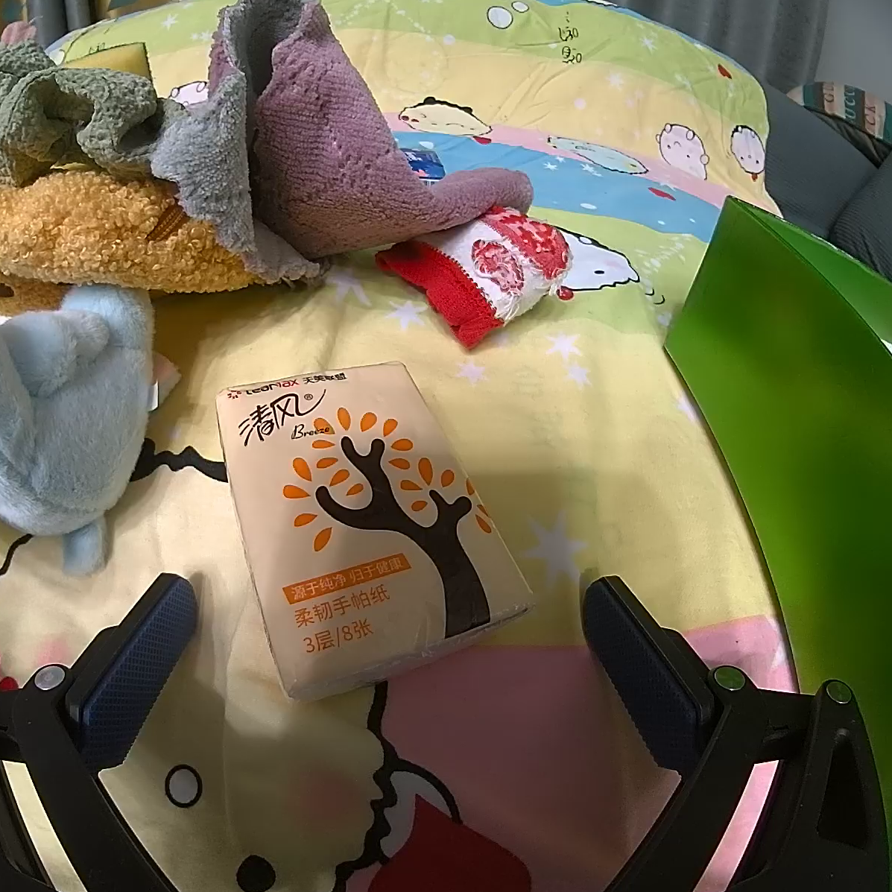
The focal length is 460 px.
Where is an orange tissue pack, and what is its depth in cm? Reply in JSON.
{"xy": [374, 527], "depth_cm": 8.8}
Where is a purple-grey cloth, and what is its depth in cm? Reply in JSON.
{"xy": [307, 154], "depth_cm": 11.0}
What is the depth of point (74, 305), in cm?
10.6
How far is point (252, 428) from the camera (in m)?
0.100
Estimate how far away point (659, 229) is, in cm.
24.6
